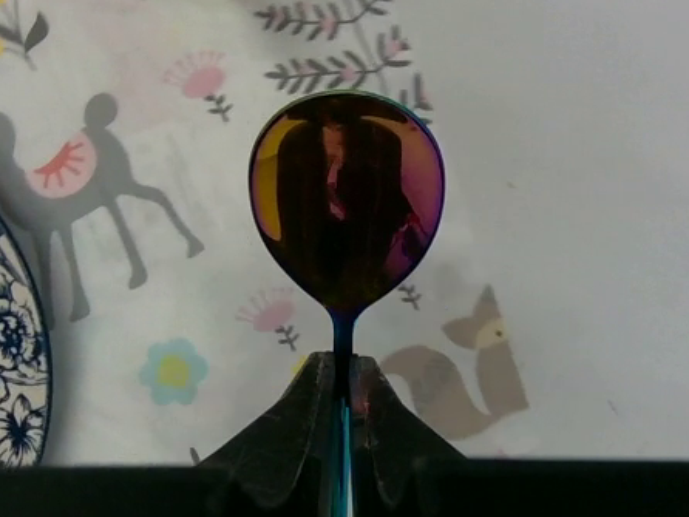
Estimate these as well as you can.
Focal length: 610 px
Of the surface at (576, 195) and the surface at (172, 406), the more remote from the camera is the surface at (576, 195).
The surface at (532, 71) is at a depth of 27.5 centimetres.
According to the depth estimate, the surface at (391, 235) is 12.0 centimetres from the camera.
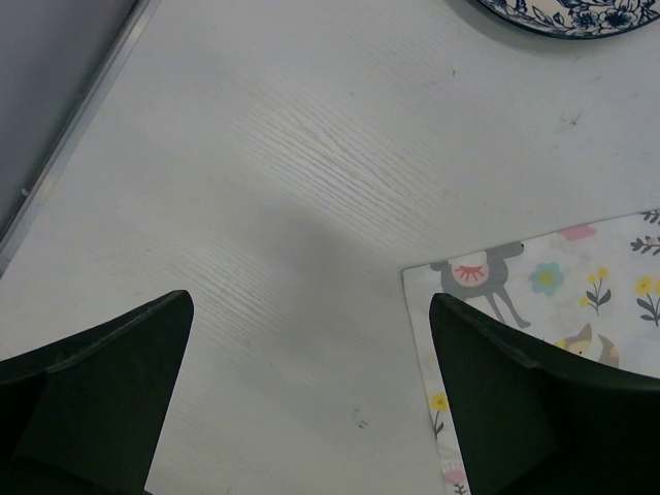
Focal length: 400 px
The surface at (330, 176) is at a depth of 28.6 centimetres.
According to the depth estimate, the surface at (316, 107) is 28.0 centimetres from the camera.
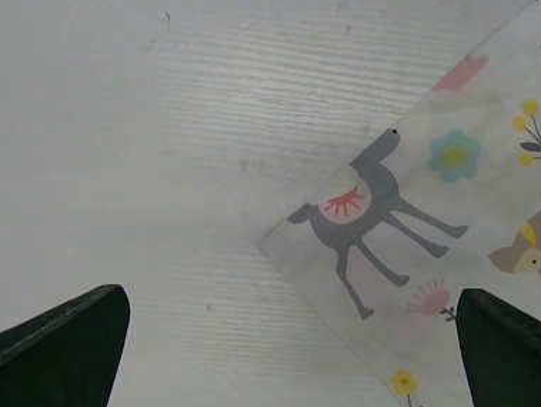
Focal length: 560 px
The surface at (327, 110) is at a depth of 28.4 centimetres.
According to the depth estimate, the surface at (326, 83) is 28.2 centimetres from the camera.
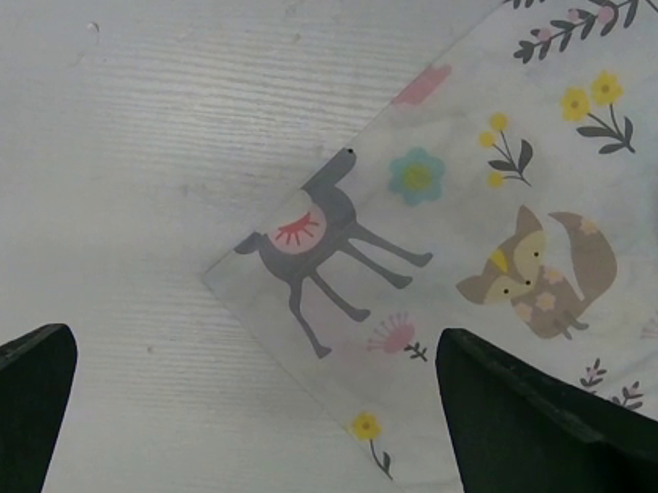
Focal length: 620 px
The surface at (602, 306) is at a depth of 29.7 centimetres.
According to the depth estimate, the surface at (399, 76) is 28.0 centimetres from the camera.
